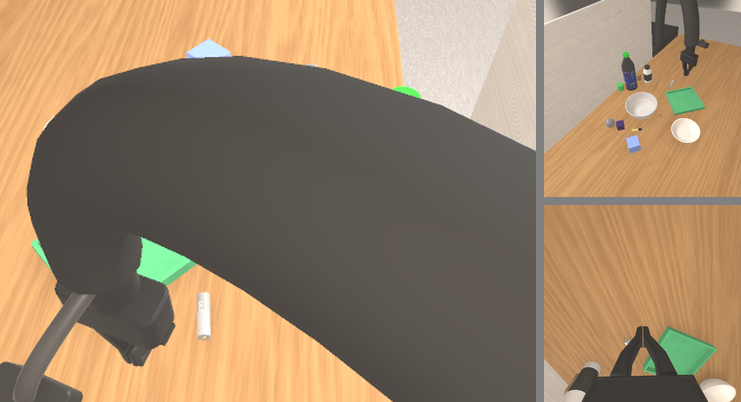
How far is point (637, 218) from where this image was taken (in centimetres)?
13.4

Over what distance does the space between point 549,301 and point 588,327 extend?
0.10 m

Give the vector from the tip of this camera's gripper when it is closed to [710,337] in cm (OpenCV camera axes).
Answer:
(18.3, 4.0, 6.5)

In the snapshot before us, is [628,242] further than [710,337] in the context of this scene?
No

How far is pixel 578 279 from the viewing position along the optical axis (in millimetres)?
159

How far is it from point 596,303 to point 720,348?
351 millimetres

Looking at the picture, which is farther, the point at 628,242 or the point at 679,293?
the point at 679,293

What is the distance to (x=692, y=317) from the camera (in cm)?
19.1

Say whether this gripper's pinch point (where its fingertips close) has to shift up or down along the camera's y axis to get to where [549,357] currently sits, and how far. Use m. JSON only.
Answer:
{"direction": "down", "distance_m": 0.094}

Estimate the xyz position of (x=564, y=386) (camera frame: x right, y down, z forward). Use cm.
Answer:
(-46.0, 49.1, 46.1)

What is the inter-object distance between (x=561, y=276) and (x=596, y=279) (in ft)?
0.22

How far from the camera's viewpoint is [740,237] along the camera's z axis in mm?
146

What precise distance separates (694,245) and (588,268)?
0.21m

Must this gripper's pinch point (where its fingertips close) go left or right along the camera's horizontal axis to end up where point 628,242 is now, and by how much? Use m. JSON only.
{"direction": "left", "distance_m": 0.027}

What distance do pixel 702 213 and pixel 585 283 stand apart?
0.821 ft

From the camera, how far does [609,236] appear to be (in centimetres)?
14.0

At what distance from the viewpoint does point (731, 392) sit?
24.2 centimetres

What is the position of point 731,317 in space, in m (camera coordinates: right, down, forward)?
(0.221, 0.035, 0.194)

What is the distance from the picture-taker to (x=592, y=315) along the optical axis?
182 millimetres

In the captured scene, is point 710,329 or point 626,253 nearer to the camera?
point 626,253

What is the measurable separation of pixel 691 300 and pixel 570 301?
0.27 meters

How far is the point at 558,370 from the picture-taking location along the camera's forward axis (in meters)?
0.23

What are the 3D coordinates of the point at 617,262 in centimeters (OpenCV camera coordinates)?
(-4.9, -8.0, 15.2)

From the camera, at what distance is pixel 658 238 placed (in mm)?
143

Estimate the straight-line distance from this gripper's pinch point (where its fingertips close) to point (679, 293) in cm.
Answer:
11.4
